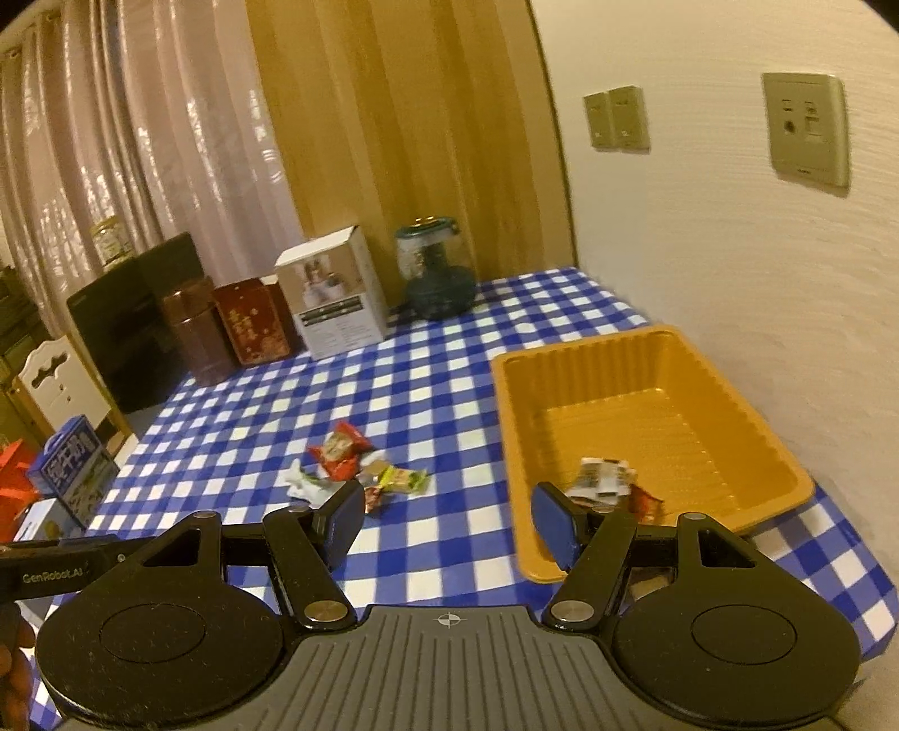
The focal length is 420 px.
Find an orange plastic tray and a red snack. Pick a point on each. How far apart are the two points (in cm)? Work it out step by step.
Orange plastic tray: pixel (641, 397), depth ≈ 42.7 cm
Red snack: pixel (338, 455), depth ≈ 43.7 cm
Offset in the image plane ≈ 33.4 cm
Depth offset = 43.7 − 42.7 = 1.0 cm
Total distance = √(offset in the image plane² + depth offset²) = √(33.4² + 1.0²) = 33.4 cm
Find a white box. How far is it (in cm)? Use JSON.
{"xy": [329, 283], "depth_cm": 63.2}
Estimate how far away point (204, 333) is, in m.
0.676
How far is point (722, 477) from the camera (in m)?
0.304
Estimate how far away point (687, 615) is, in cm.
5.1
